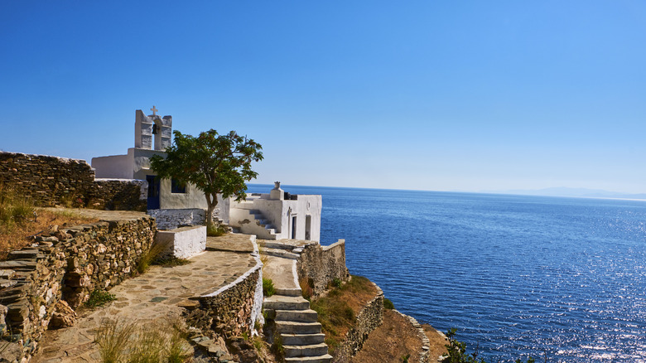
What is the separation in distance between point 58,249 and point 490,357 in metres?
21.0

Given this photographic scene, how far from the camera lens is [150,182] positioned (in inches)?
694

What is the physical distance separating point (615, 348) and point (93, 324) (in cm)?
2712

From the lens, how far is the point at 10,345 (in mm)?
4492

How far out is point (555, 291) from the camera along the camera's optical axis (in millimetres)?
33375

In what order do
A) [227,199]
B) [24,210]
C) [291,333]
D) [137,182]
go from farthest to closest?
[227,199]
[137,182]
[291,333]
[24,210]

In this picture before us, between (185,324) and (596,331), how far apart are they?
27695 mm

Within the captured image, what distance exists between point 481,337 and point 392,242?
3152 centimetres

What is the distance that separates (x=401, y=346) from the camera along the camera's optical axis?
703 inches

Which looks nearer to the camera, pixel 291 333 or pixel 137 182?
pixel 291 333

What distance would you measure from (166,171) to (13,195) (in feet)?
26.1

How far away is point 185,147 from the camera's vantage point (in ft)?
55.8

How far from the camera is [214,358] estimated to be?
6.06m

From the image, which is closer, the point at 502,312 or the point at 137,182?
the point at 137,182

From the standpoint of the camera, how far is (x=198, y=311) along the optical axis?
727cm

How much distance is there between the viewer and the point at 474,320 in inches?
990

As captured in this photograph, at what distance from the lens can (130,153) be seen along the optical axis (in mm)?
16906

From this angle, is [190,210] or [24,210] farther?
[190,210]

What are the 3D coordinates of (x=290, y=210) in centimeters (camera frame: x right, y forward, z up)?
(-203, 2347, -182)

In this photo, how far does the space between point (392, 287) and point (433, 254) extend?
17.4 metres

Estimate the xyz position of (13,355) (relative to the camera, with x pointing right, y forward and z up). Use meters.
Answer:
(-3.58, 4.38, -2.02)

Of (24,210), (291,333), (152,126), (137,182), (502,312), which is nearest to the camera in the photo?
(24,210)

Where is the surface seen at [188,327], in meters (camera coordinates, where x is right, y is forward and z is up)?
(-2.37, 6.66, -2.57)
